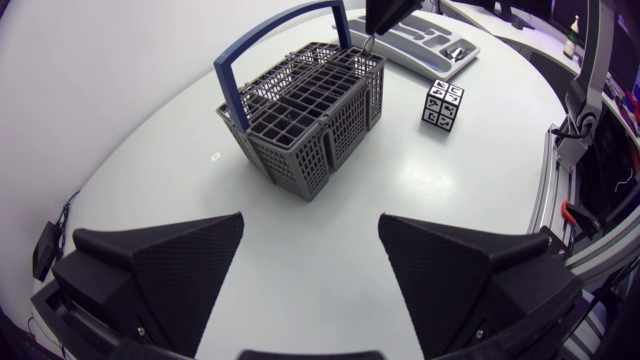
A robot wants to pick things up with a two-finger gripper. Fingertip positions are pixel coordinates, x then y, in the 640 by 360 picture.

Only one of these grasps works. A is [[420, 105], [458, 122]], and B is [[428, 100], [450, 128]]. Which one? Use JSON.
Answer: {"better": "A", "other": "finger_hits_object"}

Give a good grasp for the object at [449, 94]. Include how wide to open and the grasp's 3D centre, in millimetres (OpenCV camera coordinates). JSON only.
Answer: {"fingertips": [[423, 96], [463, 113]], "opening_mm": 80, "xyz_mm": [237, -104, 347]}

